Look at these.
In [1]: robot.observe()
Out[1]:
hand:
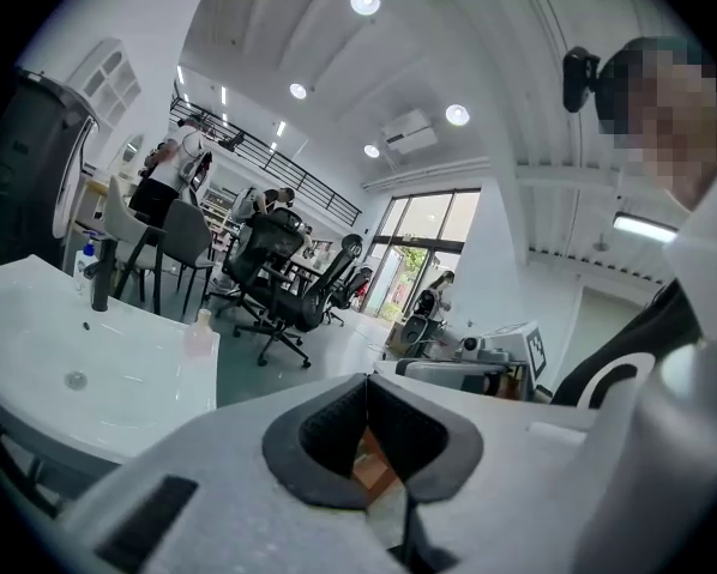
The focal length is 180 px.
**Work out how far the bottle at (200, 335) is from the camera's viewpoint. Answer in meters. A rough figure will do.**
0.4 metres

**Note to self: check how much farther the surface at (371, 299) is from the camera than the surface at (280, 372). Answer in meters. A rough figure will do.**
4.6 metres

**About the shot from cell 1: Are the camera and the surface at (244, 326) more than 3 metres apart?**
no

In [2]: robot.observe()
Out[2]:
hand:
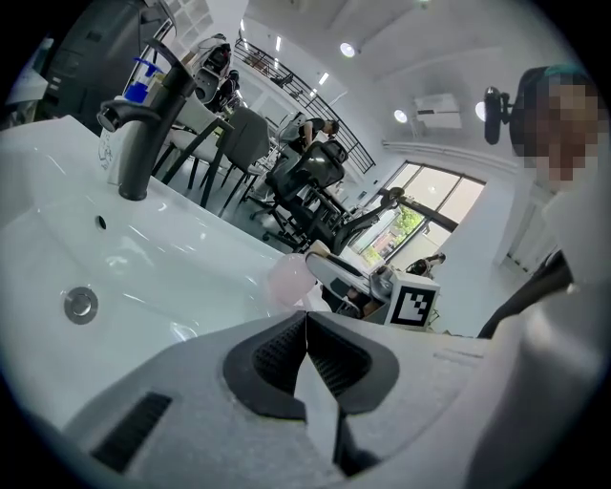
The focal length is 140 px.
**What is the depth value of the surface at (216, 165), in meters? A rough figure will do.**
0.7 metres

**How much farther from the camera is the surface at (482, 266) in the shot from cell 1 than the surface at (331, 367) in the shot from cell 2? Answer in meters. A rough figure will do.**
3.1 metres

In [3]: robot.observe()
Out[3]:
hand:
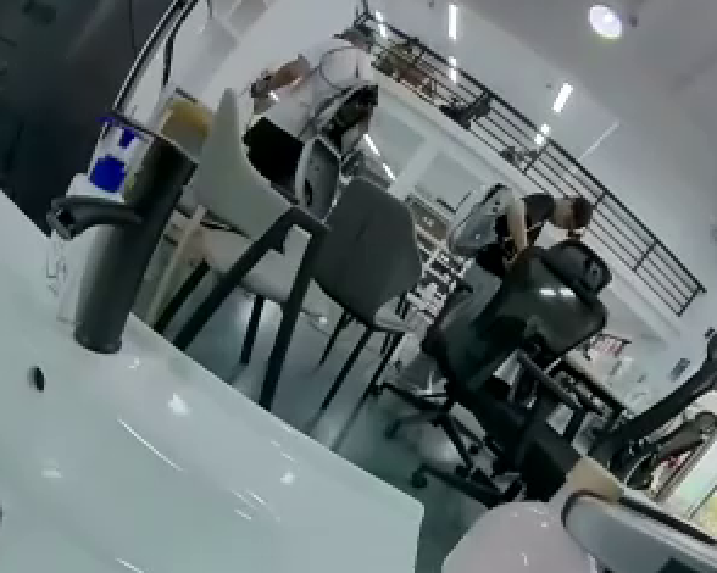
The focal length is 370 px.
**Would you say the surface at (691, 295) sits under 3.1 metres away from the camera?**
no

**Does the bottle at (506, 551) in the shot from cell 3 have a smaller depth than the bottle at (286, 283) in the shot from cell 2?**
yes

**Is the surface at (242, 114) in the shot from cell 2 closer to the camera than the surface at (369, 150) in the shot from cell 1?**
yes

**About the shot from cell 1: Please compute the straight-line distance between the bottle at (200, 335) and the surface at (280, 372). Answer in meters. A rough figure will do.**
1.0 metres

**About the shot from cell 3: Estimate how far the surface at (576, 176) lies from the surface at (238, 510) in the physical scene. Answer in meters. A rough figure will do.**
6.9 metres

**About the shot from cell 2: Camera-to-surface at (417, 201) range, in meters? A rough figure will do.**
4.0 metres

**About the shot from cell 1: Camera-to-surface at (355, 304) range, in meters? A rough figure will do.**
5.8 metres

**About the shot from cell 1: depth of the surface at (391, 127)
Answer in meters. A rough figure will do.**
4.0 metres

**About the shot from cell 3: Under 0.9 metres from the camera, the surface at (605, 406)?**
no

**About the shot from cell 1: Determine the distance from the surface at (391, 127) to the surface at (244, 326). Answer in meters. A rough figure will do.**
5.8 metres

